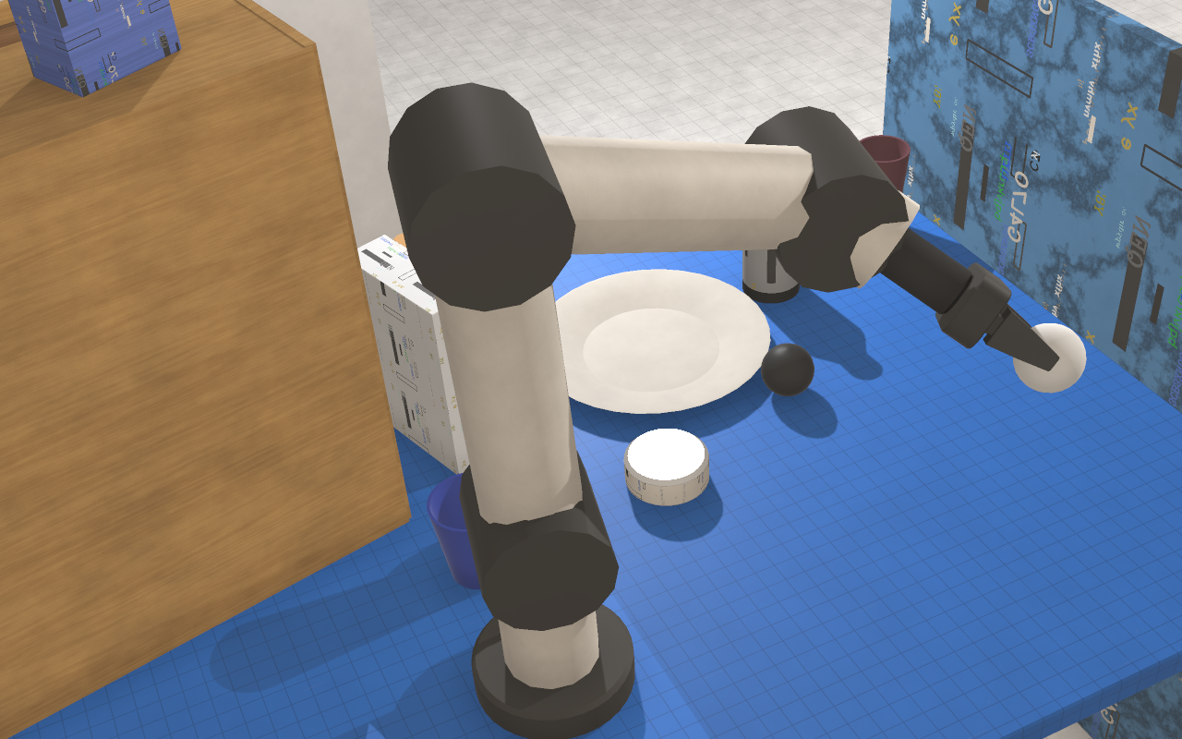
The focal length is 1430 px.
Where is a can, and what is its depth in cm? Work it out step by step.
Position in the image: (667, 466)
Edge pixels: (624, 467), (708, 467)
Apparent span = 708 - 624 = 84 px
True span: about 8.3 cm
Distance = focal length * true span / apparent span = 1430 * 8.3 / 84 = 141.3 cm
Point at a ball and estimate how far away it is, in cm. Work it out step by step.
Position in the image: (788, 369)
Edge pixels: (761, 369), (814, 369)
Apparent span = 814 - 761 = 53 px
True span: about 5.5 cm
Distance = focal length * true span / apparent span = 1430 * 5.5 / 53 = 148.4 cm
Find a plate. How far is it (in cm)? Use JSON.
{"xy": [658, 340], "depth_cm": 162.7}
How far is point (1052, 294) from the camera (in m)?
1.727
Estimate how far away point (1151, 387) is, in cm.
161.6
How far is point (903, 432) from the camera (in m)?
1.482
